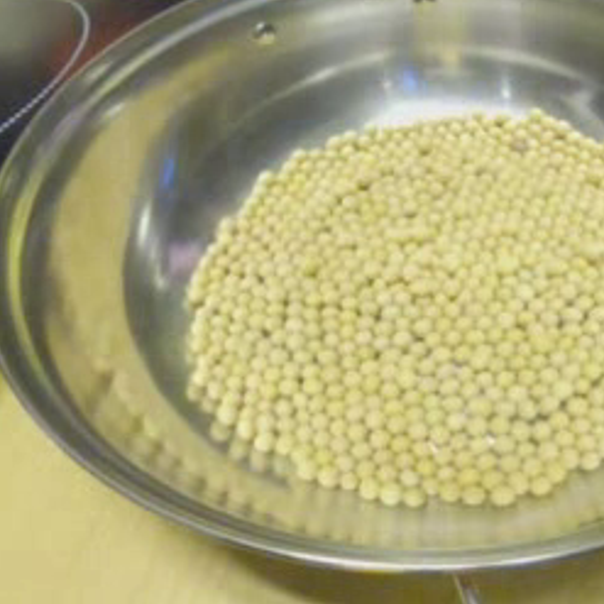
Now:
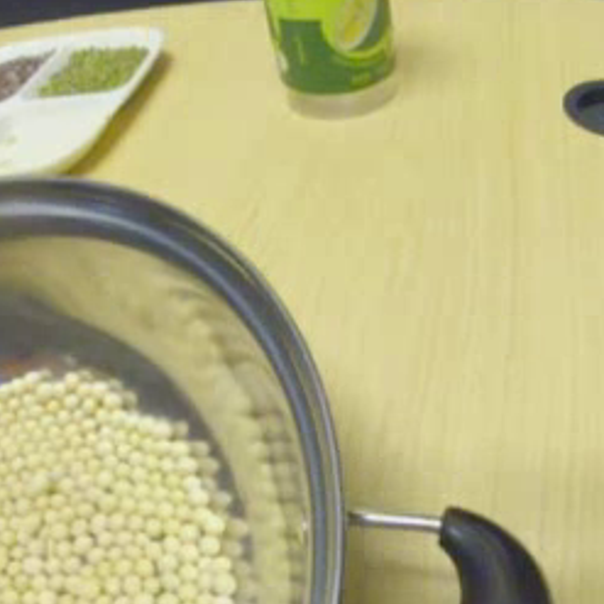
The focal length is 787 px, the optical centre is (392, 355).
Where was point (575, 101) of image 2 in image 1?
out of view
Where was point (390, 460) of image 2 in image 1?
out of view
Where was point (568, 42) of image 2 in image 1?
out of view
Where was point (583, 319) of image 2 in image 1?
out of view
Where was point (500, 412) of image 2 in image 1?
out of view
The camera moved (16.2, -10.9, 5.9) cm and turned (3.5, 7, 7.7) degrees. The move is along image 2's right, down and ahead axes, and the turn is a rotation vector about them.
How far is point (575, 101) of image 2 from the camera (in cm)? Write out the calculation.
Match in image 1: out of view, so can't triangulate
Depth by eye ≈ 38.0 cm
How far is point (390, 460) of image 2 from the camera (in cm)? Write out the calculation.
Match in image 1: out of view, so can't triangulate
Depth by eye ≈ 25.0 cm
